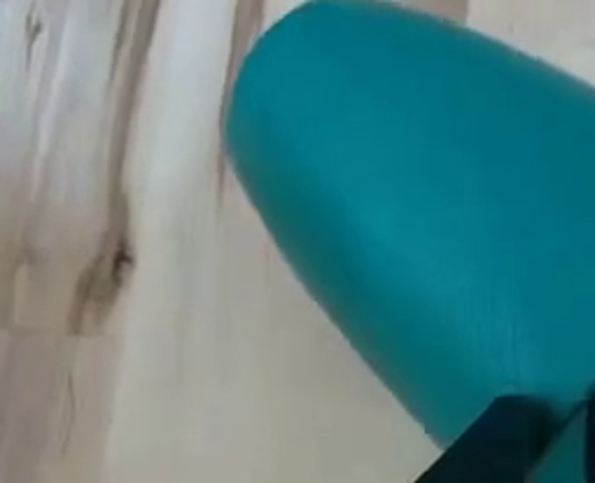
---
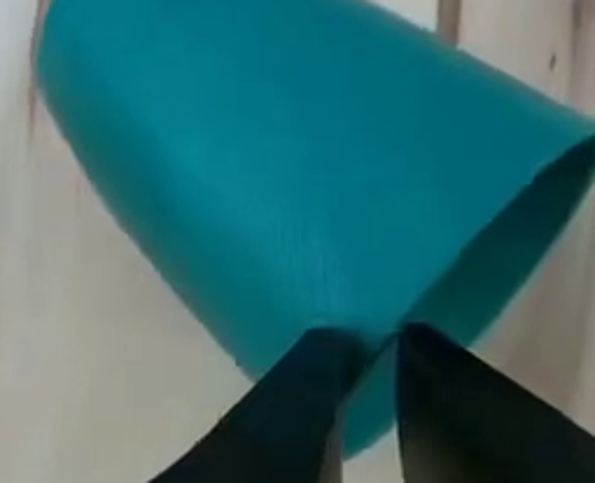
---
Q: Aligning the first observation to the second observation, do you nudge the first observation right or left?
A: left
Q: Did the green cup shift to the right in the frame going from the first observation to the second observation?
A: no
